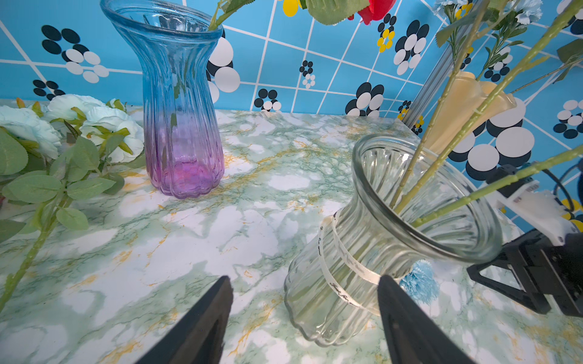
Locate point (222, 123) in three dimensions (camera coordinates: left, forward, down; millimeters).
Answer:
(184, 476, -106)

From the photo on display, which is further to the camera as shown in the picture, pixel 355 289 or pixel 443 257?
pixel 355 289

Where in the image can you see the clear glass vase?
[394,239]

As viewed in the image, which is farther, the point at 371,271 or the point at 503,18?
the point at 503,18

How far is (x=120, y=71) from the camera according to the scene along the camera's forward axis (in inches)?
15.27

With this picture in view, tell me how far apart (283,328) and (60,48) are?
21.06 inches

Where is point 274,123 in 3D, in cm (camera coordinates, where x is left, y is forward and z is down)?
(7.0, 53.6, -11.8)

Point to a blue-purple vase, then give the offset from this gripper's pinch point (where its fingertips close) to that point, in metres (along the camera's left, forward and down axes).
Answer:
(183, 125), offset (0.149, 0.161, -0.104)

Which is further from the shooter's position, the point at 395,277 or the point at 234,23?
the point at 234,23

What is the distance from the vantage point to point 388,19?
533mm

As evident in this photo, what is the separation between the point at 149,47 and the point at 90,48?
29.8cm

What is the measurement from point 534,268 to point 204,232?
0.399 m

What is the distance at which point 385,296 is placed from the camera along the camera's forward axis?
0.091m

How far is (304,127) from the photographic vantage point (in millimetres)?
567

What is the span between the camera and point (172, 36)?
0.178 metres

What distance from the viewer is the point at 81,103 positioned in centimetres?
30.8

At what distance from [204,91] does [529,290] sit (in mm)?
434

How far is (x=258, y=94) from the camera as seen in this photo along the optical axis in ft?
1.734

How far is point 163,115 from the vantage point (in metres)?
0.240
